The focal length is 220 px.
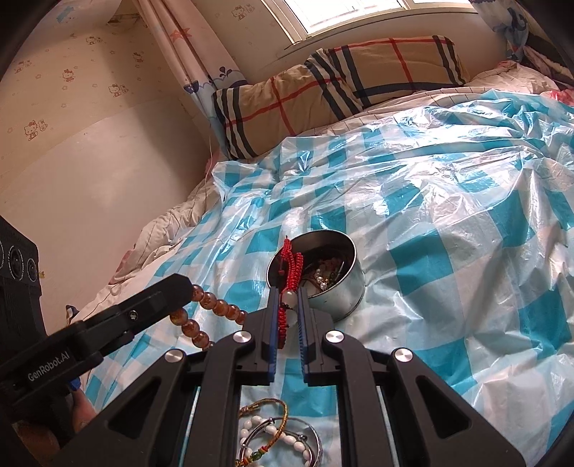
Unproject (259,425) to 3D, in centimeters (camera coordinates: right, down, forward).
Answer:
(-2.3, 14.8, 13.1)

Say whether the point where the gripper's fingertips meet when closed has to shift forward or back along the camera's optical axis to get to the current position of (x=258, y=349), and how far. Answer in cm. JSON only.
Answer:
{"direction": "back", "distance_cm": 5.5}

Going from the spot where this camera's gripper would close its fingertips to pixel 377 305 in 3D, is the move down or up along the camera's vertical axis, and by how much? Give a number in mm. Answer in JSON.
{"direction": "down", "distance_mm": 25}

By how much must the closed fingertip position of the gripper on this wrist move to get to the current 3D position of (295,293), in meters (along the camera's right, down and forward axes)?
(0.003, -0.006, -0.004)

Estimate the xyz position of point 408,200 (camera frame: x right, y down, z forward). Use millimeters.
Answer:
(151, -51, 244)

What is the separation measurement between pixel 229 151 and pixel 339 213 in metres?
0.865

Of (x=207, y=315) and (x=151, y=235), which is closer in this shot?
(x=207, y=315)

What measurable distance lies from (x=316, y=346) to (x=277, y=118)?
3.076 feet

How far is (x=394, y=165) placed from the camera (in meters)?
0.335

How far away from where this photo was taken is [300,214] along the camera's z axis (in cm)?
37.7

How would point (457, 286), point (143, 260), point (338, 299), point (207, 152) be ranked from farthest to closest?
point (207, 152) > point (143, 260) > point (338, 299) > point (457, 286)

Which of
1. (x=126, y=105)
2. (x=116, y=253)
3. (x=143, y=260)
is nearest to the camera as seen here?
(x=143, y=260)

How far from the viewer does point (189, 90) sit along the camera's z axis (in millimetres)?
802

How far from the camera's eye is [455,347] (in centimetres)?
11.7

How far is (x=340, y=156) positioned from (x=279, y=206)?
238 millimetres

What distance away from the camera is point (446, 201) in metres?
0.200

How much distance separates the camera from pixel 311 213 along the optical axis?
349 millimetres

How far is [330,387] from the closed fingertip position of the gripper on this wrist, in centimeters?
9.0

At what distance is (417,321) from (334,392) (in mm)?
91

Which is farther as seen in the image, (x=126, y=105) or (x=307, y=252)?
(x=126, y=105)

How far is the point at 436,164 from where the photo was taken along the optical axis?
269 mm

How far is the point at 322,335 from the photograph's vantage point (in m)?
0.082

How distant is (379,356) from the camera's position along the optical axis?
0.228ft

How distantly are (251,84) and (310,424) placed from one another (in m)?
1.263

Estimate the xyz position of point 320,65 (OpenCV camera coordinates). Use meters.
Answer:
(0.139, -0.745, 0.715)

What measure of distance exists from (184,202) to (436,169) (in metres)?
0.998

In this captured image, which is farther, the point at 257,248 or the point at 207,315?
the point at 257,248
